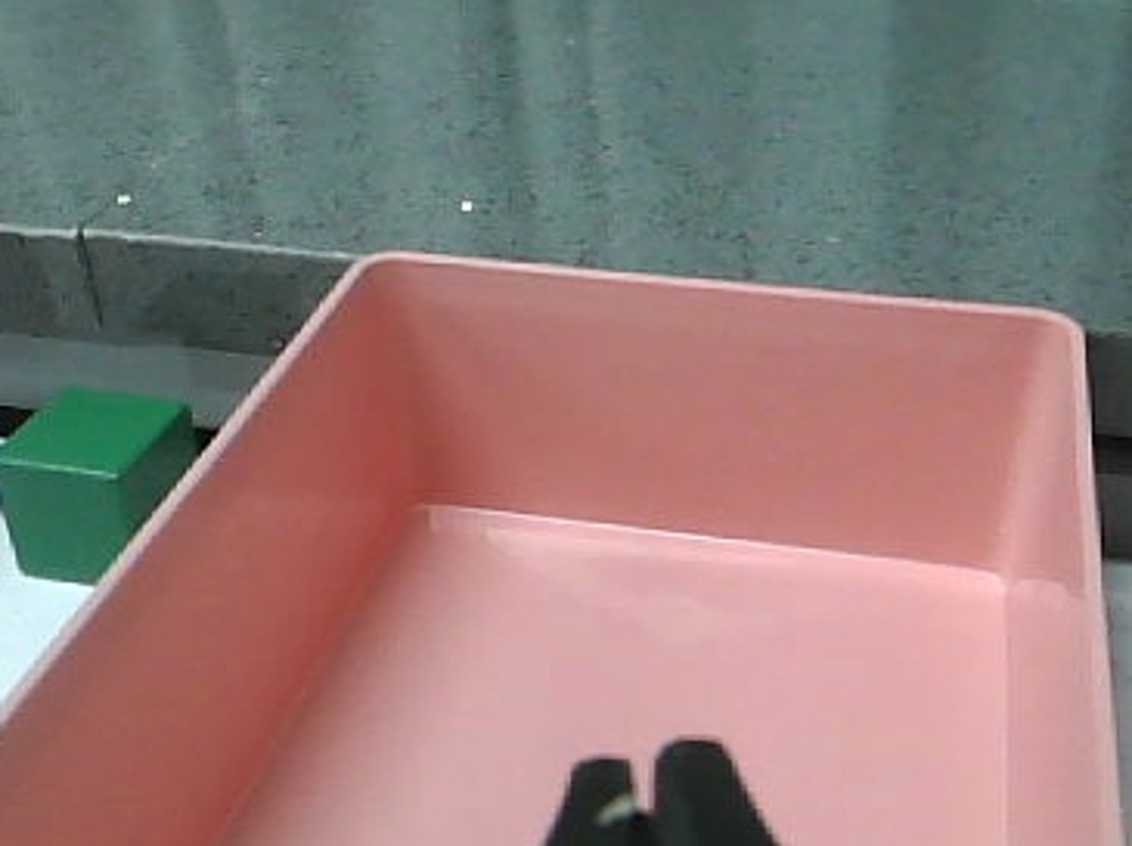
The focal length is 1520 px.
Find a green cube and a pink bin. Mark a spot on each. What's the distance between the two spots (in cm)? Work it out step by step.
Green cube: at (94, 457), depth: about 50.9 cm
Pink bin: at (528, 519), depth: about 55.8 cm
Gap in the image plane: about 14.2 cm
Depth gap = 55.8 - 50.9 = 4.9 cm
Total distance = sqrt(gap in the image plane^2 + depth gap^2) = sqrt(14.2^2 + 4.9^2) = 15.0 cm
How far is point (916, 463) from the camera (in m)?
0.520
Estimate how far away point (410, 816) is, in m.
0.437
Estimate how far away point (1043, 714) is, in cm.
40.8
